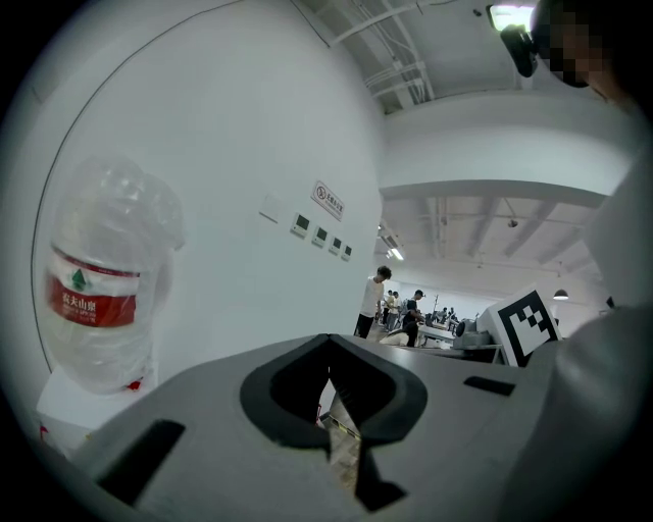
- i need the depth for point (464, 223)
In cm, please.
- 313.9 centimetres or so.
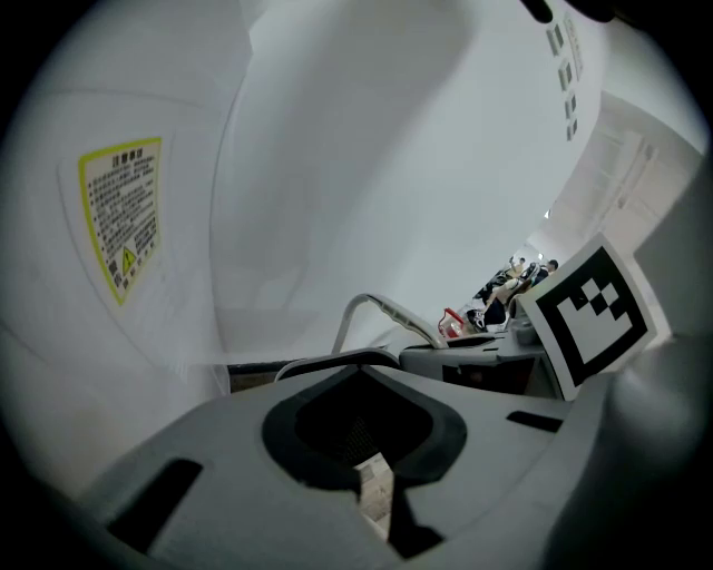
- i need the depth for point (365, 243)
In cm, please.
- 33.4 centimetres or so.
